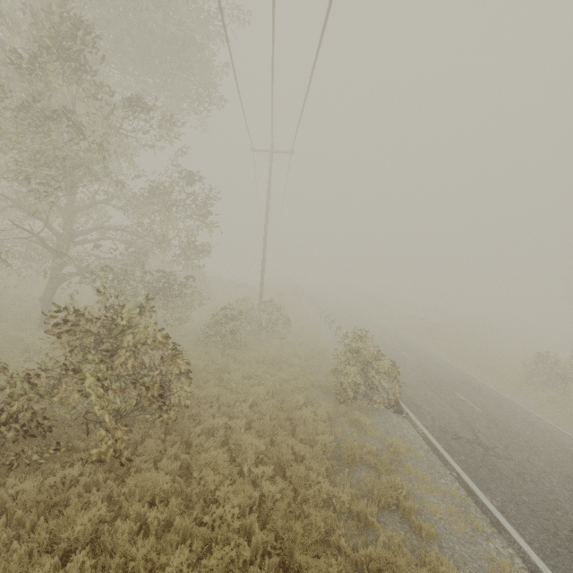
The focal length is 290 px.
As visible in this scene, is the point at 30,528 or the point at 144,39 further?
the point at 144,39

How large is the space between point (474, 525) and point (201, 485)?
6.13 meters

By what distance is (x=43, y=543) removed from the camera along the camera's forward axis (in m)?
4.57

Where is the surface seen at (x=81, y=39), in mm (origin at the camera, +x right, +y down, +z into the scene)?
(-4561, -5475, 6359)

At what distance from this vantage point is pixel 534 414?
13492mm

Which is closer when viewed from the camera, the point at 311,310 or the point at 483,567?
the point at 483,567

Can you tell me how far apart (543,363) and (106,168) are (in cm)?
2549

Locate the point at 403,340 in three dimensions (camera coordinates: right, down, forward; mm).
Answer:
(9711, 4502, 23812)

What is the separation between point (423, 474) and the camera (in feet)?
25.4

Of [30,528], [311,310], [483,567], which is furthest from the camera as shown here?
[311,310]

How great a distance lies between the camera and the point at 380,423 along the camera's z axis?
1023 centimetres

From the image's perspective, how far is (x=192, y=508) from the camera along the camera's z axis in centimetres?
567

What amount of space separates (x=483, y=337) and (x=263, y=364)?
27.8 m

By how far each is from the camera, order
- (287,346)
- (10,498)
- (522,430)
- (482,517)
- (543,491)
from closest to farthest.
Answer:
(10,498)
(482,517)
(543,491)
(522,430)
(287,346)

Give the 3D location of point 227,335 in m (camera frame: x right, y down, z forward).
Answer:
(-2.97, 2.47, 14.52)

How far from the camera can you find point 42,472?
5.84 meters

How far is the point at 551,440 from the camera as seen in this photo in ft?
35.8

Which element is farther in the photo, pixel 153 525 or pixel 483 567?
pixel 483 567

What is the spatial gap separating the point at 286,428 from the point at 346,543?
3817 mm

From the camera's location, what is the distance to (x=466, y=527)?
641 centimetres

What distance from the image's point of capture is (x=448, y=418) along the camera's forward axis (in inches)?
438

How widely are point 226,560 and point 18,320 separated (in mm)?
13789
